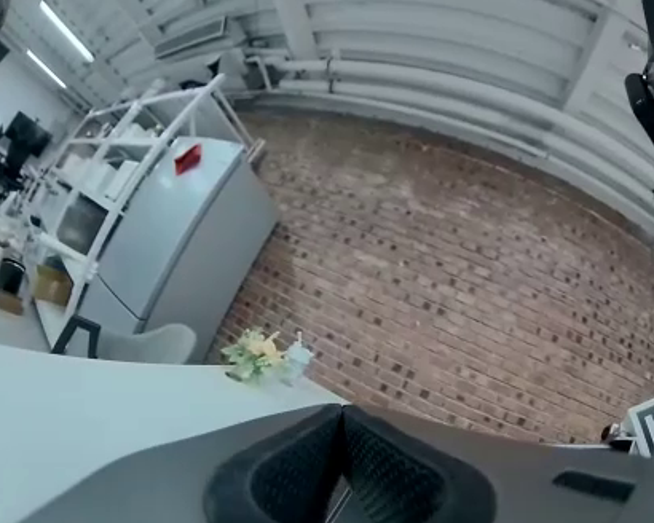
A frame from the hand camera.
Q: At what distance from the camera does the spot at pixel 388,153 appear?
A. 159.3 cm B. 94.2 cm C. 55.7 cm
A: A.
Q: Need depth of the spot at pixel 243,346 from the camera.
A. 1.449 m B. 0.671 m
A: B.
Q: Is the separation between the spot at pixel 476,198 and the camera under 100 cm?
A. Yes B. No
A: B.
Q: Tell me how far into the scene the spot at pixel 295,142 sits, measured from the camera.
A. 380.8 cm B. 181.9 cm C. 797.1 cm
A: B.
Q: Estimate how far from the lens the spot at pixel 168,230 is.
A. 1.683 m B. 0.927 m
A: B.
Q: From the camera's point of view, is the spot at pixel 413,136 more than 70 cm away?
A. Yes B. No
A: A.
